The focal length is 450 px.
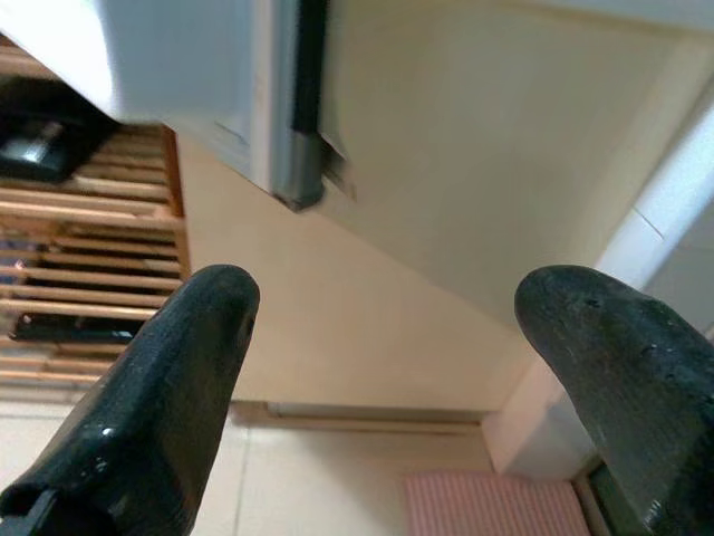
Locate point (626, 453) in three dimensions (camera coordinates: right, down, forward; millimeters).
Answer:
(42, 30, 70)

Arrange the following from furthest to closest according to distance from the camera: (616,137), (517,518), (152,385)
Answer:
(517,518) → (616,137) → (152,385)

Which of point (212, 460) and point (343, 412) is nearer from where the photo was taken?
point (212, 460)

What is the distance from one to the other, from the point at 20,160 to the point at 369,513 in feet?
2.46

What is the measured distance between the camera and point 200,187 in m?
0.50

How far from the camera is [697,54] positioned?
1.368 ft

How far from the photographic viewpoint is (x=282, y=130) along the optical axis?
22.4cm

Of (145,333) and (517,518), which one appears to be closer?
(145,333)

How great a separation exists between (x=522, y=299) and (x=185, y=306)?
0.07m

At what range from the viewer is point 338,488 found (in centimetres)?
79.9

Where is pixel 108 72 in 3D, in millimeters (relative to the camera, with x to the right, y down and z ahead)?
(-109, -84, 193)

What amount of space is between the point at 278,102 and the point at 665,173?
0.48 metres

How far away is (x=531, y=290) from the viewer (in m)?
0.10

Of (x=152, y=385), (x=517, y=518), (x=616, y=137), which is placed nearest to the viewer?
(x=152, y=385)

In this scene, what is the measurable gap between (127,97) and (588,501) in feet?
3.13

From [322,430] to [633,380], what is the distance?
33.79 inches

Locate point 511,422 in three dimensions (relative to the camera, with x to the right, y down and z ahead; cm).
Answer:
(27.6, 28.5, 81.4)

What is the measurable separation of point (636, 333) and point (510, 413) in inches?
32.51

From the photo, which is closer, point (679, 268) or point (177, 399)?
point (177, 399)

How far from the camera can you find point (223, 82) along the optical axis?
21.3 centimetres

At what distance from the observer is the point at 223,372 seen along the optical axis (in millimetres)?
81

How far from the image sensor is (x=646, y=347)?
6.7cm

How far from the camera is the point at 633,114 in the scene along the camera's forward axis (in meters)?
0.46
